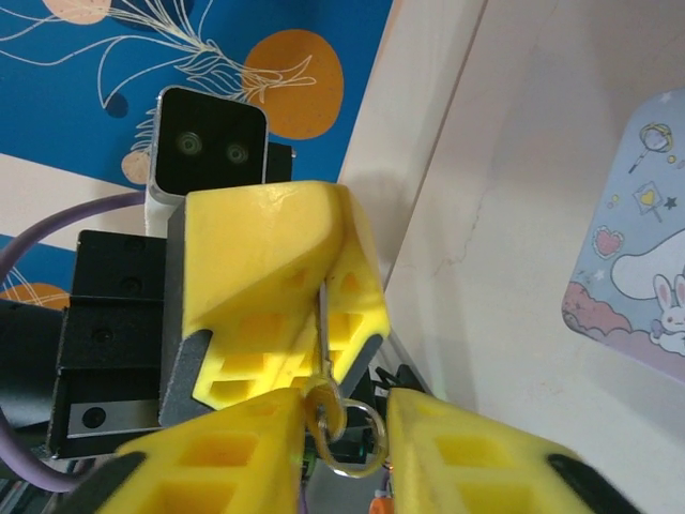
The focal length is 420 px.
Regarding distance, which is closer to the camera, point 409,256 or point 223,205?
point 223,205

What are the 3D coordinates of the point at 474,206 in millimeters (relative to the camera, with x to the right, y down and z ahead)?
(163, -62, 511)

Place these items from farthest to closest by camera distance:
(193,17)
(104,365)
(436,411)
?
(193,17)
(104,365)
(436,411)

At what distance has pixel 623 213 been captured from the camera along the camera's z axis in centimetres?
21.2

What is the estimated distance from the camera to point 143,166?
25.73 inches

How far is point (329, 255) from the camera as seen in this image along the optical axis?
0.082m

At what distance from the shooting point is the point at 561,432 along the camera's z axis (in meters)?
0.305

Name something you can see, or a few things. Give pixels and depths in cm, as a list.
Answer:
- key (322, 316): 8.9 cm
- lilac tin (642, 268): 19.5 cm

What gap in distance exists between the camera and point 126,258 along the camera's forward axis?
13.7cm

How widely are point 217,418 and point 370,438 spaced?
38.9cm

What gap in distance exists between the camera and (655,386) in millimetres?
249

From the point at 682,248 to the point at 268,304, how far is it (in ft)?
0.616

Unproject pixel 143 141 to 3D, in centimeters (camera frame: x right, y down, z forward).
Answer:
(-30.3, -17.8, 64.4)

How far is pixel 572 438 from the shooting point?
0.968ft

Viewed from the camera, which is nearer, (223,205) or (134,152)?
(223,205)

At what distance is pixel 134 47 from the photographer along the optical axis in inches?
23.96

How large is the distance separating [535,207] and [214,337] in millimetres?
382
